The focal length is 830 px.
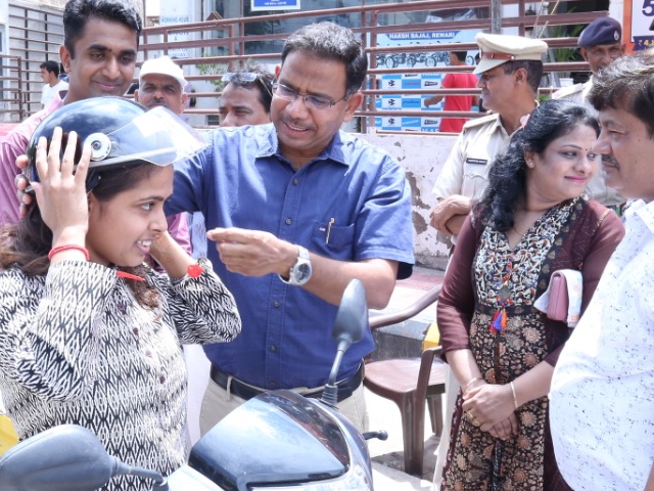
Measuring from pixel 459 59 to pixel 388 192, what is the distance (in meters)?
6.89

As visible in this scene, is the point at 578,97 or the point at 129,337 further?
the point at 578,97

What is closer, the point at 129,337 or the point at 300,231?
the point at 129,337

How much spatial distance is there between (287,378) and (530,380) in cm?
72

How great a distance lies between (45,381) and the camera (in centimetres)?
126

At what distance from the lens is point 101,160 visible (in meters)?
1.35

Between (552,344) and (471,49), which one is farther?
(471,49)

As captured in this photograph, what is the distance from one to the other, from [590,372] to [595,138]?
3.59 ft

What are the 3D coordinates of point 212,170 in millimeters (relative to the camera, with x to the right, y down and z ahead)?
(-324, -211, 2290)

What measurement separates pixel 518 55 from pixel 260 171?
169 centimetres

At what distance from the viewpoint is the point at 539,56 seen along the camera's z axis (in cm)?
359

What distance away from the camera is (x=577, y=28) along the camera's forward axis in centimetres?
895

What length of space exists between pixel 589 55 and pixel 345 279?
3.16 m

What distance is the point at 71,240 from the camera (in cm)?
130

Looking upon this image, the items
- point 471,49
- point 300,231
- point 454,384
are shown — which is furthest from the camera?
point 471,49

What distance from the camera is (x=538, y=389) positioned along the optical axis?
2.45 meters

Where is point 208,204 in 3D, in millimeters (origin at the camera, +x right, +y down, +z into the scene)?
(-337, -118, 2322)

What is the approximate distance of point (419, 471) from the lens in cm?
415

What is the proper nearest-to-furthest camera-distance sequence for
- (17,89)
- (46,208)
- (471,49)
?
1. (46,208)
2. (471,49)
3. (17,89)

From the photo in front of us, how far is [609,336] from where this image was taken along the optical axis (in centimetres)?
178

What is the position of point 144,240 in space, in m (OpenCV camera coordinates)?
(-0.33, -0.01, 1.48)

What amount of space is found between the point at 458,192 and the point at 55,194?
2795mm

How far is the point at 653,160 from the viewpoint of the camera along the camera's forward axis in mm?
1762
